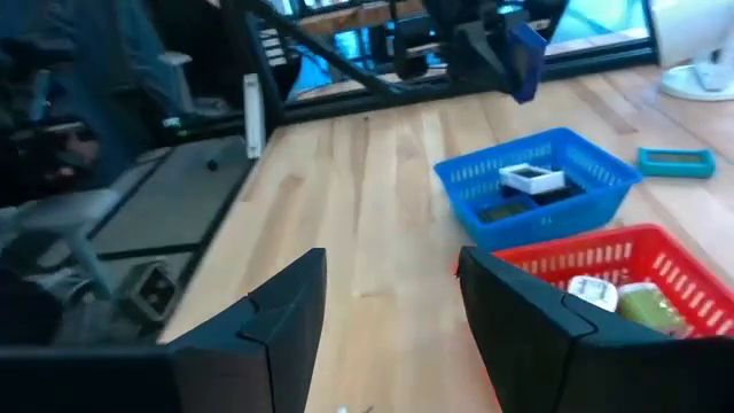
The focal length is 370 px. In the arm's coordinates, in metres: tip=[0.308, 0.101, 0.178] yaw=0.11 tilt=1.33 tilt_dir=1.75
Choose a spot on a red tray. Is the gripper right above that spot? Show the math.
Red tray: at (633, 254)
Going straight down, the gripper lands: below the image
Offset right in the image: about 0.154 m
Offset up in the image: about 0.130 m
Image right, in the arm's axes = (cos(yaw), sin(yaw)) = (cos(0.11), sin(0.11)) = (0.994, 0.110)
Image up, in the arm's axes = (-sin(yaw), cos(yaw)) = (-0.110, 0.994)
Move = offset right * image right + offset up * image up = 0.154 * (0.994, 0.110) + 0.130 * (-0.110, 0.994) = (0.139, 0.146) m
New position = tip + move = (0.308, 0.101) + (0.139, 0.146) = (0.447, 0.247) m
Distance to move = sqrt(0.139^2 + 0.146^2) = 0.202 m
Lined up (within 0.02 m)? 0.202 >= 0.02, so no
